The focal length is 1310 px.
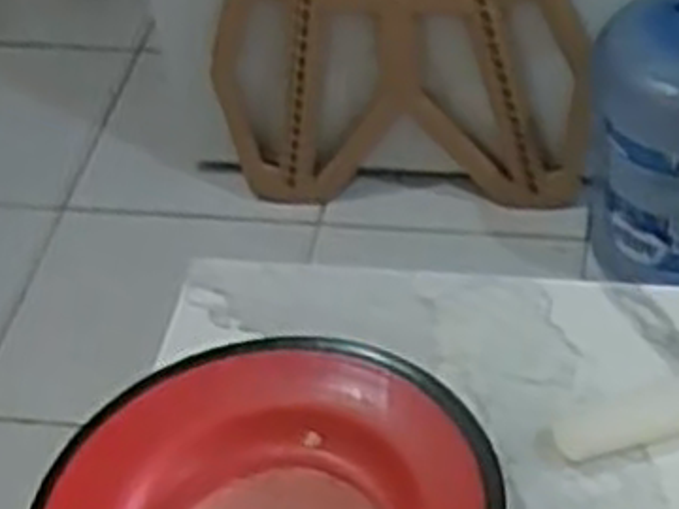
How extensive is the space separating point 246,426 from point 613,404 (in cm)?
18.3

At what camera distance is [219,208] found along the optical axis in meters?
2.212

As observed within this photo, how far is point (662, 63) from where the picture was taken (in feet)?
5.282

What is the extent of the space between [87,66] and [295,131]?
550 mm

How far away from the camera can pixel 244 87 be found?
1.932m

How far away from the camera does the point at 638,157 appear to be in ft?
5.463

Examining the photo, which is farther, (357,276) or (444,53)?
(444,53)

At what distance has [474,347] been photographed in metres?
0.697

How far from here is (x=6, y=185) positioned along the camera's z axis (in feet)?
7.241

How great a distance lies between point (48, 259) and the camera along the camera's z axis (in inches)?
79.71

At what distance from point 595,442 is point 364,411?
0.375 ft

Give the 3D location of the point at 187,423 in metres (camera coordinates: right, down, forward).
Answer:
(-0.074, 0.083, 0.653)

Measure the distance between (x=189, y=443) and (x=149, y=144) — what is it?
1.645 m

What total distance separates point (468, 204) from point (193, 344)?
129.4 cm

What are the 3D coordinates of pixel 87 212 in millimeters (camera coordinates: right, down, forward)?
(-380, -62, 2069)

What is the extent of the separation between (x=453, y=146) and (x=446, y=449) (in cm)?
135.4

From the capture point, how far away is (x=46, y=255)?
79.55 inches

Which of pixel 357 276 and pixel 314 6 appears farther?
pixel 314 6

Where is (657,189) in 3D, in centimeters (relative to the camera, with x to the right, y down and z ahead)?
(41.1, -8.5, 167.7)

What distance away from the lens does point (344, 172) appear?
2.010 m
